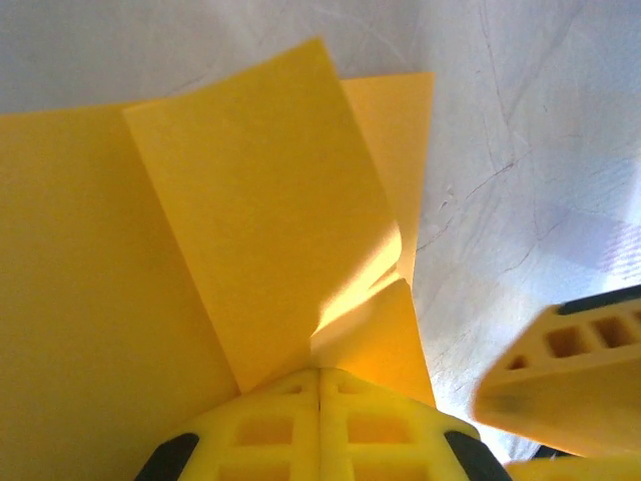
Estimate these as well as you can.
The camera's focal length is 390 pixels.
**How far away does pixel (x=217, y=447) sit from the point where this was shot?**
It's roughly 60 mm from the lens.

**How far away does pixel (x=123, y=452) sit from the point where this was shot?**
It's roughly 65 mm from the lens.

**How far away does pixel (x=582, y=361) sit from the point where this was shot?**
It's roughly 103 mm from the lens.

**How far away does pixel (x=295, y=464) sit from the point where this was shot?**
It's roughly 56 mm from the lens.

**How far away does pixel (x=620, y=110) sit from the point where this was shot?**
It's roughly 183 mm from the lens.

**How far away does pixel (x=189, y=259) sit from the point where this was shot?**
It's roughly 62 mm from the lens.

